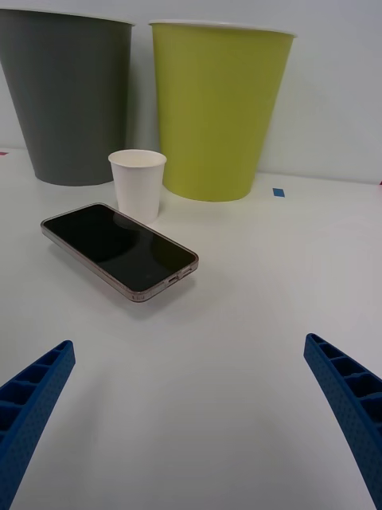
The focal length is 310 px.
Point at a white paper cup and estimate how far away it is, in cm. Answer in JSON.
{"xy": [137, 181], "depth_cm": 37.2}
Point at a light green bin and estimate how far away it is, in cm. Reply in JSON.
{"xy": [216, 100], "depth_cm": 40.6}
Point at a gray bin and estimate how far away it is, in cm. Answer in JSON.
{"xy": [68, 91], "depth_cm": 42.7}
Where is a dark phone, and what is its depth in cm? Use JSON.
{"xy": [135, 260], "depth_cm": 28.2}
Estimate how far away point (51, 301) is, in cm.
28.2
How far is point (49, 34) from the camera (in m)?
0.382
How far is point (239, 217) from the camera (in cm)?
45.7
